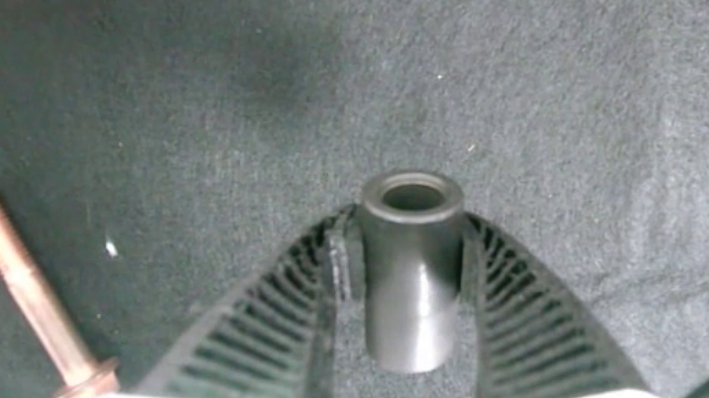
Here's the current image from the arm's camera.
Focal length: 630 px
### The dark sleeve near (410,283), length end to end in centimetres?
4.1

### gripper aperture needed for the dark sleeve near (410,283) in centimetres?
1.9

### Who's farther from the camera here, the loose bolt near (42,316) or the dark sleeve near (410,283)?
loose bolt

